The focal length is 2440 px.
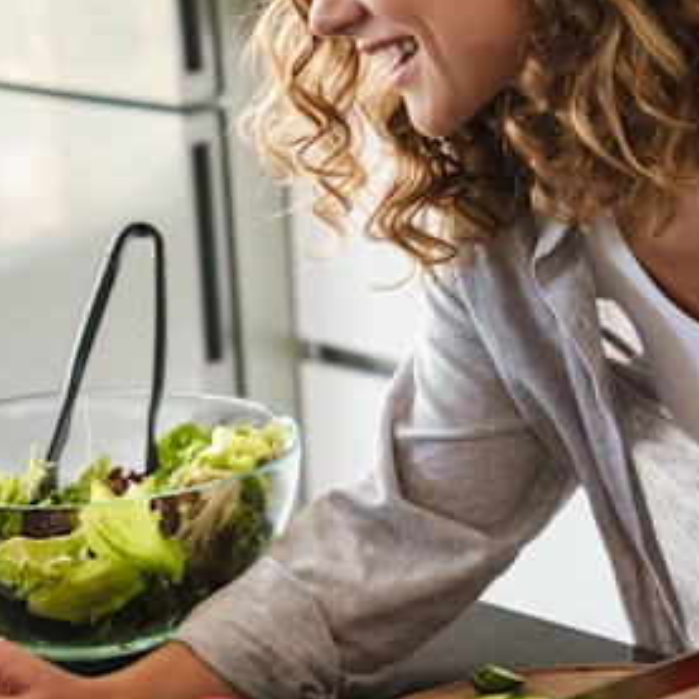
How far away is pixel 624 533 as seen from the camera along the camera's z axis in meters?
1.77

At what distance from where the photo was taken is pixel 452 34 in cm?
155

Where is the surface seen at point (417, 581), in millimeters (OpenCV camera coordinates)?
(44, 151, 1590)

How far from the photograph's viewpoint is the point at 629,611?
181cm

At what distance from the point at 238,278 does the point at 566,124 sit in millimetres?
2138

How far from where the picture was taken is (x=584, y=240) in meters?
1.67

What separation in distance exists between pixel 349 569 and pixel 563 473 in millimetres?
213

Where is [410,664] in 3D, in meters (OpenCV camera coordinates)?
(0.04, 0.21, 1.59)

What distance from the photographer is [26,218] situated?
381cm

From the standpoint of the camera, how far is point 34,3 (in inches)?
145

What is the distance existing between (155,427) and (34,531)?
0.20m

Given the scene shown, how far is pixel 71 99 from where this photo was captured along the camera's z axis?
12.1ft

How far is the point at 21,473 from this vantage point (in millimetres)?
1828

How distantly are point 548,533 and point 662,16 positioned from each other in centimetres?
186

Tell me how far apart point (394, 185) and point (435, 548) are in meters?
0.26

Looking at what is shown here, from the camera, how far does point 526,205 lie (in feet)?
5.55

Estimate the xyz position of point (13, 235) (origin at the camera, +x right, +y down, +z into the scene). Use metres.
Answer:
(-0.52, -0.18, 3.83)

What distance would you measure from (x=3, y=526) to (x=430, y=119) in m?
0.38
